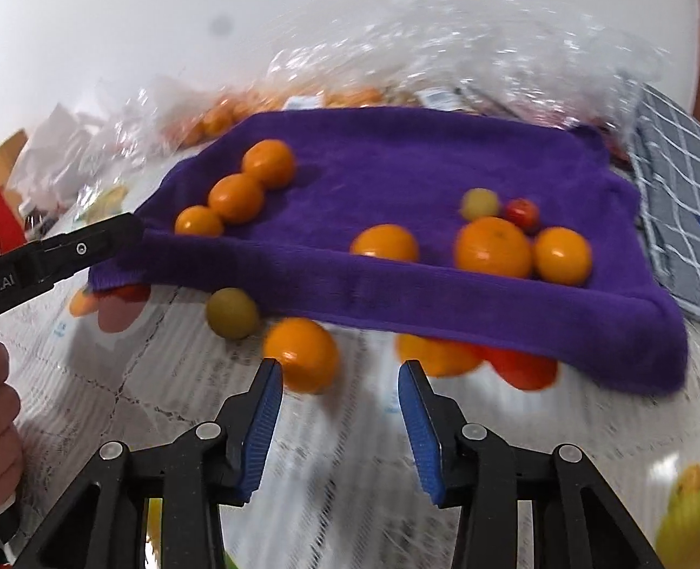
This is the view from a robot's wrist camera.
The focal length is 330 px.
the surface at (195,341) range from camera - 6.6 inches
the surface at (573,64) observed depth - 8.5 inches
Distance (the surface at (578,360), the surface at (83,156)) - 19.5 inches
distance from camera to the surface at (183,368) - 6.2 inches
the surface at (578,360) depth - 5.0 inches
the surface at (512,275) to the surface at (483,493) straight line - 4.5 inches
